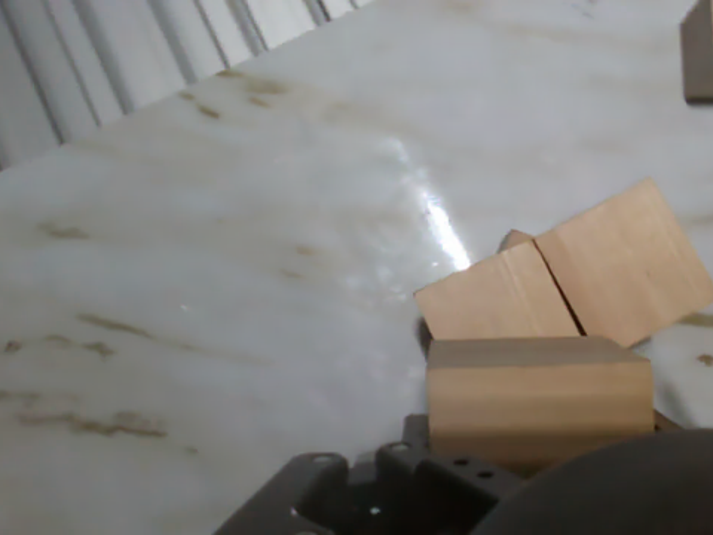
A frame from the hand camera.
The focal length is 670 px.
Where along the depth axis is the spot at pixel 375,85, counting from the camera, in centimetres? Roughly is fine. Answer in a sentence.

The spot at pixel 375,85 has a depth from the camera of 43 centimetres.

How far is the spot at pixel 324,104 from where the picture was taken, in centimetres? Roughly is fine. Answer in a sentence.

The camera sees the spot at pixel 324,104 at a depth of 43 centimetres.

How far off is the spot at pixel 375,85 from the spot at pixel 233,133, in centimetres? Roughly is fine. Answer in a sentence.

The segment joining the spot at pixel 233,133 and the spot at pixel 375,85 has a length of 9 centimetres.

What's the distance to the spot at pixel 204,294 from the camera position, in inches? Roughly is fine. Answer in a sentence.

The spot at pixel 204,294 is at a depth of 17 inches.

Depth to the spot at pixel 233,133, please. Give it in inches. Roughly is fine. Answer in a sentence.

Seen from the camera, the spot at pixel 233,133 lies at a depth of 17 inches.

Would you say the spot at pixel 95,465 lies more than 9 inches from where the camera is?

yes

